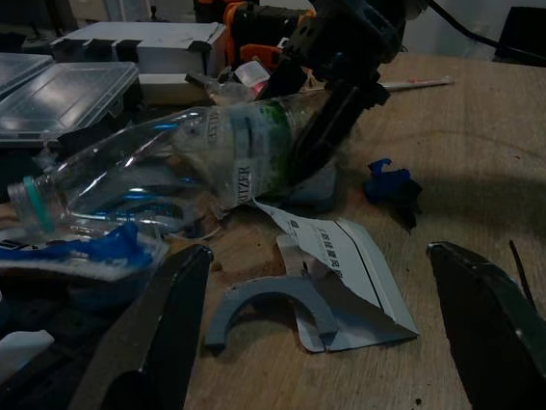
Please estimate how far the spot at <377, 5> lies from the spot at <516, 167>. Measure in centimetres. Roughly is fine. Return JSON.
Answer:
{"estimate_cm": 18}
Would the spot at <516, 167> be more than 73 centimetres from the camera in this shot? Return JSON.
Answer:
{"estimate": false}
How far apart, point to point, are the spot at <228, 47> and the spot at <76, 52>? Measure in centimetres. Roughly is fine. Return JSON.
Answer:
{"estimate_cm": 17}
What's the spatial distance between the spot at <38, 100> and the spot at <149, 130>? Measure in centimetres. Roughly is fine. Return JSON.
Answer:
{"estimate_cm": 17}
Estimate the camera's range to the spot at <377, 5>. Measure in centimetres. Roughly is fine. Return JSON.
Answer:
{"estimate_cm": 25}
